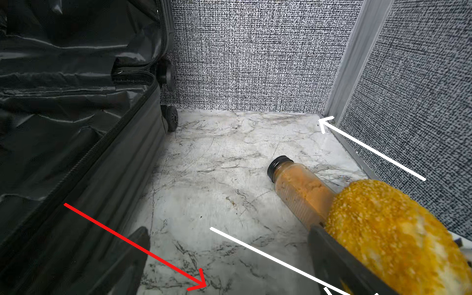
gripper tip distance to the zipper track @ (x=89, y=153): 12.9 cm.
